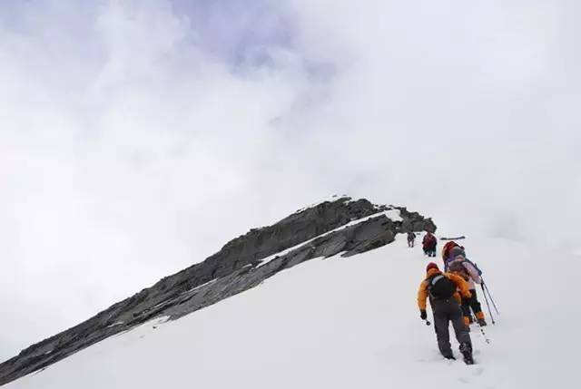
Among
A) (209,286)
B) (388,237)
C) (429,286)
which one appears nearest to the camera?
(429,286)

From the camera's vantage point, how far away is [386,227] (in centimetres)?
3888

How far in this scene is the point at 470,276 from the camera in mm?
11000

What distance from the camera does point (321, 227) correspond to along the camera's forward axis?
2090 inches

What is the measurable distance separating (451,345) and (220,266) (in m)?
49.6

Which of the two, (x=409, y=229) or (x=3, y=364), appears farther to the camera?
(x=3, y=364)

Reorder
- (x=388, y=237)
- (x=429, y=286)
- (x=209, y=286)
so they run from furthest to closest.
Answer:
1. (x=209, y=286)
2. (x=388, y=237)
3. (x=429, y=286)

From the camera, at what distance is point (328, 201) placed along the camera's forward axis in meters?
57.2

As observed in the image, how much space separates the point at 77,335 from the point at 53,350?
9.93ft

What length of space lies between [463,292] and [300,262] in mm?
29828

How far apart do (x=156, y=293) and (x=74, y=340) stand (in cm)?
1080

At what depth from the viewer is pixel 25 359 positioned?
54906 mm

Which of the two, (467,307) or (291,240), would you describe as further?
(291,240)

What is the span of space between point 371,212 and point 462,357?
4263cm

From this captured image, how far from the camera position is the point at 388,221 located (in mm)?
40125

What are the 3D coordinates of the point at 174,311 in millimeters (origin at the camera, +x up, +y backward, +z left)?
(-9900, -36562, 9785)

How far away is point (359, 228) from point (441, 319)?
32285mm

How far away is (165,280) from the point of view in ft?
197

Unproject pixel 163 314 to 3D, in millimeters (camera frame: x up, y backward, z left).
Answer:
(-10304, -37188, 10889)

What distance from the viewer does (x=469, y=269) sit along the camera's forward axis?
11008 millimetres

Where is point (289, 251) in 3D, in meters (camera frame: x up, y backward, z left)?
(-6.03, -45.56, 0.14)

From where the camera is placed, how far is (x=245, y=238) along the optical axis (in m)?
59.2

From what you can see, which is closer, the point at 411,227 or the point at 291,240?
the point at 411,227
